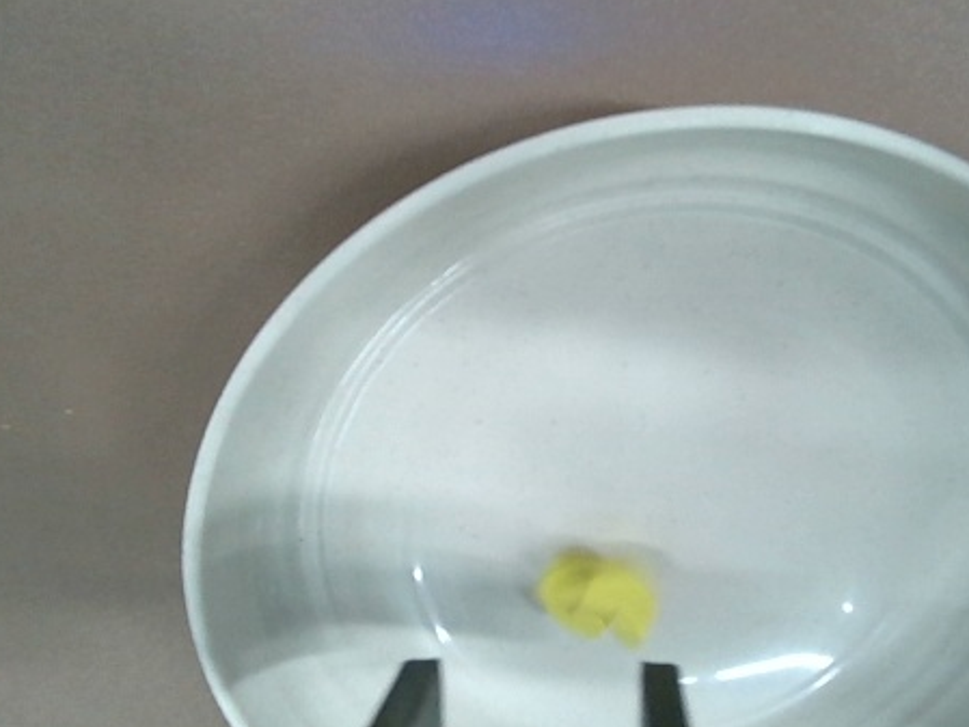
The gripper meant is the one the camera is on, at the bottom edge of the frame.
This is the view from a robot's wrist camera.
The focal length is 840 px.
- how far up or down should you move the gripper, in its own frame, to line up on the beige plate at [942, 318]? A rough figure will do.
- up by 3 in
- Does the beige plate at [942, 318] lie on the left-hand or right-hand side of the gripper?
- right
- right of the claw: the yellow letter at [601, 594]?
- yes
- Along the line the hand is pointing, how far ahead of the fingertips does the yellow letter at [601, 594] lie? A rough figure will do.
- 1 in
